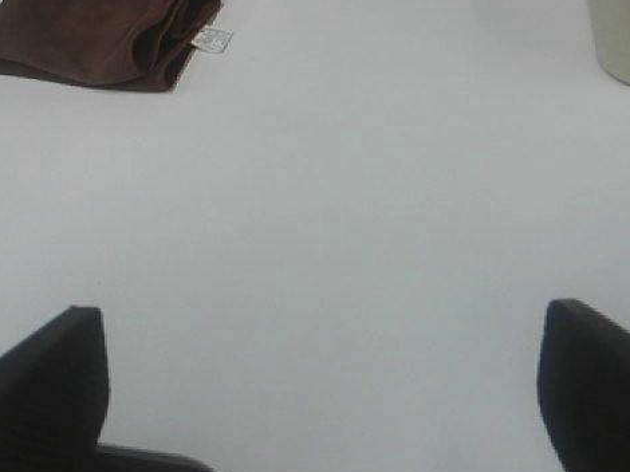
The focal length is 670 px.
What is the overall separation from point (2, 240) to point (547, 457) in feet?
1.099

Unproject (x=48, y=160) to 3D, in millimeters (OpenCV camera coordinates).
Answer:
(-180, -52, 456)

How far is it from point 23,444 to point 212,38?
0.454 metres

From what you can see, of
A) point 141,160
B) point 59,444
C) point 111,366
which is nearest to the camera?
point 59,444

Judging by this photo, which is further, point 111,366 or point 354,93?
point 354,93

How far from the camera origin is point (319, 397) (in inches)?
13.97

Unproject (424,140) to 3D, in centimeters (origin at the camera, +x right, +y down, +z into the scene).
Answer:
(7.2, -6.3, 43.7)

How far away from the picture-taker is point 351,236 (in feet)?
1.325

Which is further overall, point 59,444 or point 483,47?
point 483,47

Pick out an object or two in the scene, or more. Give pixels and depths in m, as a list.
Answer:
- towel [95,14]: 0.519 m

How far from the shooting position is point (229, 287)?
1.290 feet

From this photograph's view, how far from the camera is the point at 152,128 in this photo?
0.465m

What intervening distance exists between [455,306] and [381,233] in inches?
2.44

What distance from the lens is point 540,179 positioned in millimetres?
412

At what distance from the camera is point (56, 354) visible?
0.101 metres

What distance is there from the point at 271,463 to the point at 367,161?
19.1 centimetres

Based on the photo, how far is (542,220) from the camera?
0.397 meters

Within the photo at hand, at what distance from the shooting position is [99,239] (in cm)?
41.9
